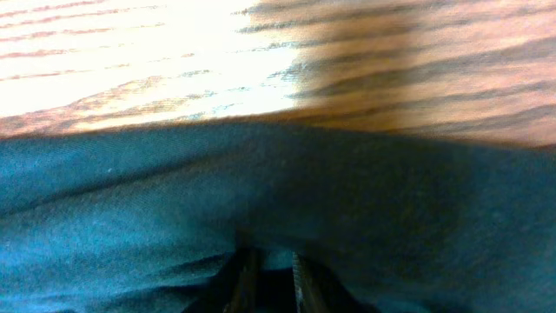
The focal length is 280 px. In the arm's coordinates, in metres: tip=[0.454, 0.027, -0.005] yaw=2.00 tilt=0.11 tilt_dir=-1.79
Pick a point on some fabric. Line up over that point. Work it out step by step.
Fabric: at (421, 214)
Spot straight below the gripper: (274, 258)
Error right in the image ~ 0.044 m
Error up in the image ~ 0.021 m
Image right, in the arm's axes = (cos(yaw), sin(yaw)) = (cos(2.00), sin(2.00)) = (-0.416, 0.909)
Image up, in the arm's axes = (-sin(yaw), cos(yaw)) = (-0.909, -0.416)
Move = error right * image right + error up * image up = 0.044 * (-0.416, 0.909) + 0.021 * (-0.909, -0.416) = (-0.037, 0.031) m
New position = tip + move = (0.454, 0.027) + (-0.037, 0.031) = (0.417, 0.058) m
Distance to move = sqrt((-0.037)**2 + 0.031**2) = 0.048 m
Already lined up (within 0.02 m)? 0.048 >= 0.02, so no
